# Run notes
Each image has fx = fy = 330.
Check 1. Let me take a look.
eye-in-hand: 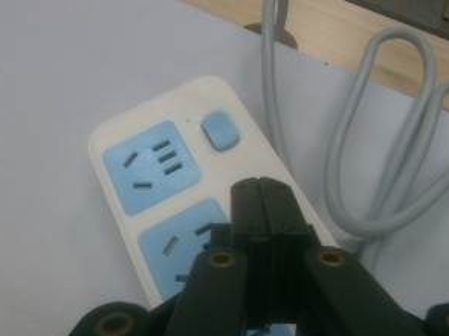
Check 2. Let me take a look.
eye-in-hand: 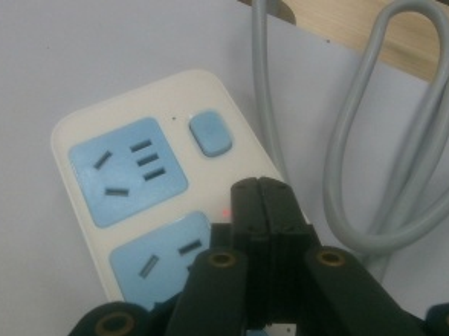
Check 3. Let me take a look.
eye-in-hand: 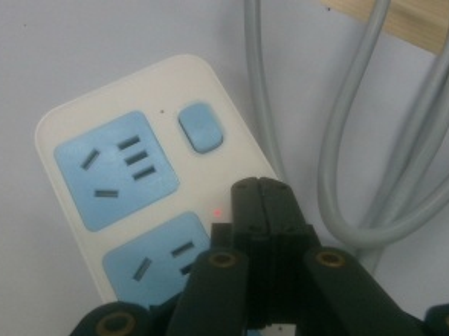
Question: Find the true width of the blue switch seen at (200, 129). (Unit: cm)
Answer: Roughly 1.2 cm

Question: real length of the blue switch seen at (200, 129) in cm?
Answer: Roughly 1.8 cm

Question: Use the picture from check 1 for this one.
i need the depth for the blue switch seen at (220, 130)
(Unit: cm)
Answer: Roughly 14.4 cm

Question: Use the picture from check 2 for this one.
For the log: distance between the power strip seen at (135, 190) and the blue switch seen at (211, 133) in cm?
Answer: Roughly 3.4 cm

